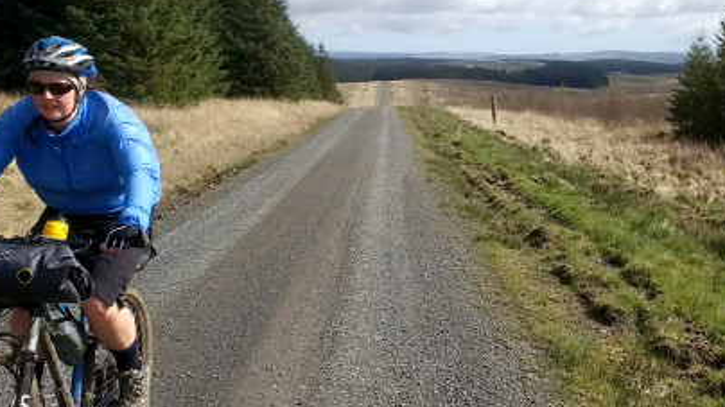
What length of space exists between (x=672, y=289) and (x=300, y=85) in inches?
1741

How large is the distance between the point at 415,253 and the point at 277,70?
126 ft

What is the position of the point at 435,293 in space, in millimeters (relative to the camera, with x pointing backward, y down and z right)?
(-7161, 882, 731)

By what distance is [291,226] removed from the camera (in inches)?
411

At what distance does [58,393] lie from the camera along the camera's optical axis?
364 centimetres

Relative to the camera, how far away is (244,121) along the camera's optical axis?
1145 inches

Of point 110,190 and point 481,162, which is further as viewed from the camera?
point 481,162

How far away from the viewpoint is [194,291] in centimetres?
742

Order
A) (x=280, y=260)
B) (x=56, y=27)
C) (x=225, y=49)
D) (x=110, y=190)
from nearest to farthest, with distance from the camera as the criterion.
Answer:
(x=110, y=190) → (x=280, y=260) → (x=56, y=27) → (x=225, y=49)

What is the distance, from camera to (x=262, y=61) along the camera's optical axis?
45.3 meters

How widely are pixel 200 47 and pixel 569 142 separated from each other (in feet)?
60.6

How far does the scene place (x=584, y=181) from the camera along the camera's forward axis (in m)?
13.8

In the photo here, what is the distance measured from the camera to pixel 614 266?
784cm

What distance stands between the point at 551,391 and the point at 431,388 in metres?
0.81

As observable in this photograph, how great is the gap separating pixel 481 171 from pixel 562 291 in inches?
327

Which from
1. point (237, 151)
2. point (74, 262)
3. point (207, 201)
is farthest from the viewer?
point (237, 151)

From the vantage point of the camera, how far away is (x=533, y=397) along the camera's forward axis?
470 cm

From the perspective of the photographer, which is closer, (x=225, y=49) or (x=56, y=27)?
(x=56, y=27)

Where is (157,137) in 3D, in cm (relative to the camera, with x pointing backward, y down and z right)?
(-1967, -169, -510)

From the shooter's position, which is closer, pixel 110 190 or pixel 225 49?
pixel 110 190

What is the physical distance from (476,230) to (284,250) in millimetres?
2596

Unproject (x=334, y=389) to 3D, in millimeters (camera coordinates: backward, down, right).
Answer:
(-4955, 1241, -164)

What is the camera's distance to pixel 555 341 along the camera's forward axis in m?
5.63
